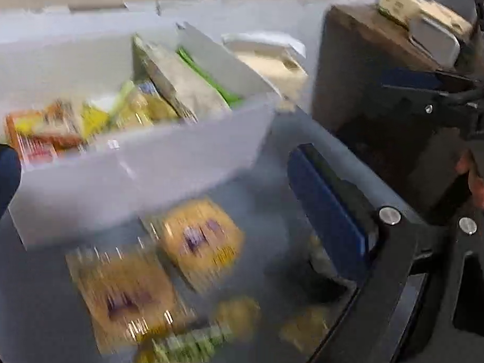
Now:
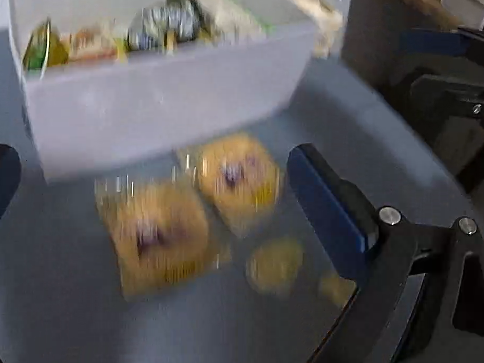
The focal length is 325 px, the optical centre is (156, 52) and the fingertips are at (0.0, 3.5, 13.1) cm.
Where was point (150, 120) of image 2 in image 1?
[118, 193]
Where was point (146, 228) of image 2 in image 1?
[116, 293]
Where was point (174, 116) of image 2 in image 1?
[141, 187]
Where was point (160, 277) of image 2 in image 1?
[130, 334]
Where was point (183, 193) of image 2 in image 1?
[148, 259]
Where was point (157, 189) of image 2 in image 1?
[124, 257]
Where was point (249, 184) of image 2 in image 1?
[210, 247]
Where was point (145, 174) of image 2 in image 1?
[114, 242]
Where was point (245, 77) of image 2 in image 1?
[206, 149]
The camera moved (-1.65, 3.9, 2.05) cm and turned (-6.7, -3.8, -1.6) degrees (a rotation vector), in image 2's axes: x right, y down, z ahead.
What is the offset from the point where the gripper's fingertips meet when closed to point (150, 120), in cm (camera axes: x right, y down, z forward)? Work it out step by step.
In image 1: (118, 193)
Lens distortion: too large to triangulate
Depth by eye ≈ 25.7 cm
Right of the camera = (x − centre x) × depth ÷ focal length = (150 − 156) × 25.7 ÷ 325 = -0.5 cm
Down from the camera = (y − centre y) × depth ÷ focal length = (120 − 52) × 25.7 ÷ 325 = 5.4 cm
From the fingertips = (right, down, depth) − fingertips = (-0.5, 5.4, 25.7) − (0.0, 3.5, 13.1) = (-0.5, 1.9, 12.6) cm
Between the fingers? no
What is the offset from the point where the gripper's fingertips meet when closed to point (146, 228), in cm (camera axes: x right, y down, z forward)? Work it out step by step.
In image 1: (116, 293)
Lens distortion: too large to triangulate
Depth by eye ≈ 21.5 cm
Right of the camera ≈ -0.7 cm
Down from the camera ≈ 13.0 cm
From the fingertips = (right, down, depth) − fingertips = (-0.7, 13.0, 21.5) − (0.0, 3.5, 13.1) = (-0.7, 9.5, 8.4) cm
Between the fingers? no
